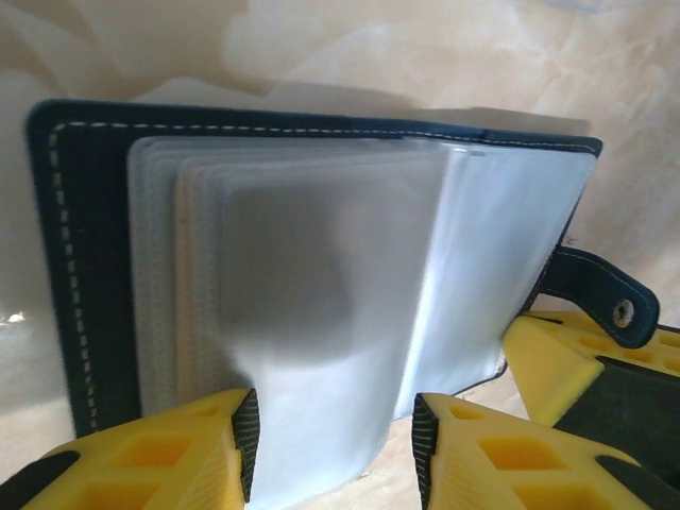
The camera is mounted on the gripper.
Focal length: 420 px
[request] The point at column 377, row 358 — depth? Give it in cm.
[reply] 12 centimetres
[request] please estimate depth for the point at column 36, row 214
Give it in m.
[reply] 0.07 metres
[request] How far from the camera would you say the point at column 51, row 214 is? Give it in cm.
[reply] 7 centimetres
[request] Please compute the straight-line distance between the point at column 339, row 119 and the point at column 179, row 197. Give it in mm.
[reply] 41 millimetres
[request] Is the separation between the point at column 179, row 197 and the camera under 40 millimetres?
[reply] no
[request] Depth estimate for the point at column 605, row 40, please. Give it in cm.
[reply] 13 centimetres
